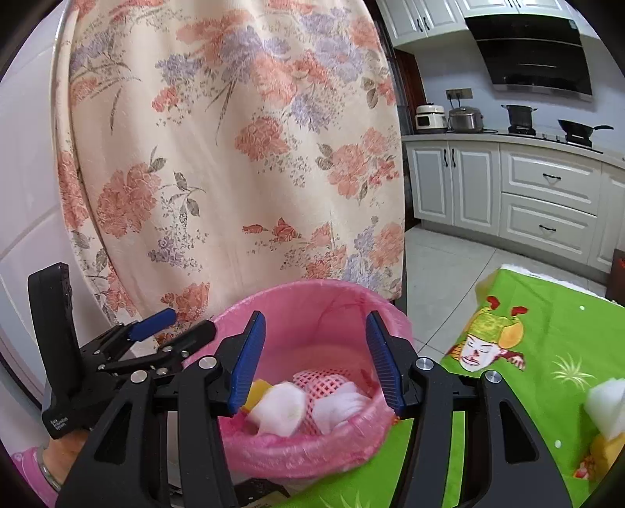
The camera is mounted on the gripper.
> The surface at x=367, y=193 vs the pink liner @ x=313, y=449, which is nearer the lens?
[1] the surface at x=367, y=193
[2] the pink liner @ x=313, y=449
2
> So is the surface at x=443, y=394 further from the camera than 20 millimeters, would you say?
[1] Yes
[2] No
1
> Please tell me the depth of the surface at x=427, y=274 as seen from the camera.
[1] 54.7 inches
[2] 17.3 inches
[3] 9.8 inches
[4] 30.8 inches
1
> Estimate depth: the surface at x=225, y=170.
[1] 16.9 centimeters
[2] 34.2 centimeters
2
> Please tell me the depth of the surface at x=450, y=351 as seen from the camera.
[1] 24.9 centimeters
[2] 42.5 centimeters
1
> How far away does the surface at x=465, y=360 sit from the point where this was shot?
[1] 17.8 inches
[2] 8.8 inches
2
